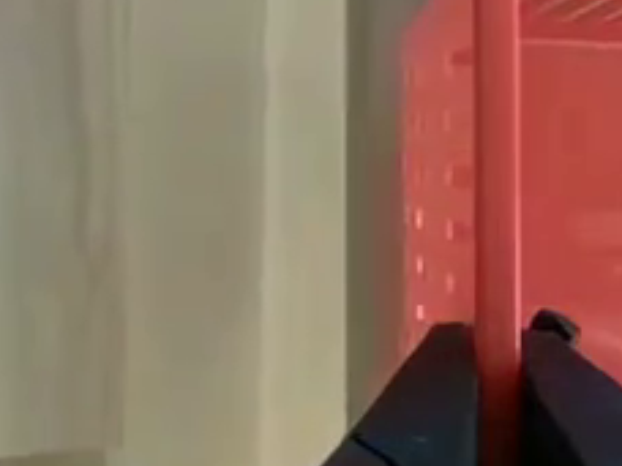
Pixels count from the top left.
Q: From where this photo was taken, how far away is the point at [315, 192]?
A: 0.32 m.
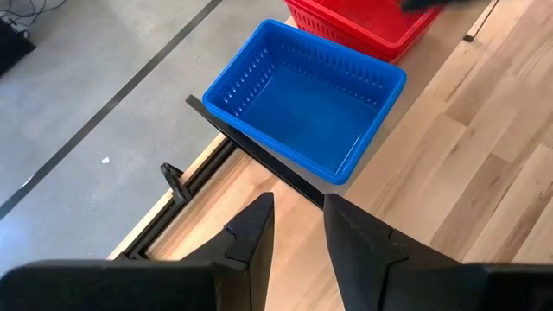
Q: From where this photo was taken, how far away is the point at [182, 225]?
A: 0.46 m.
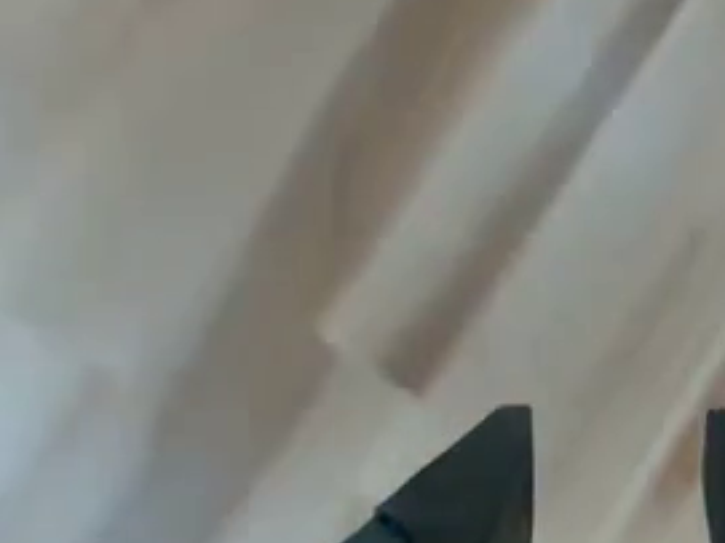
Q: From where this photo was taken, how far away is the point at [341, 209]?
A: 0.32 m.
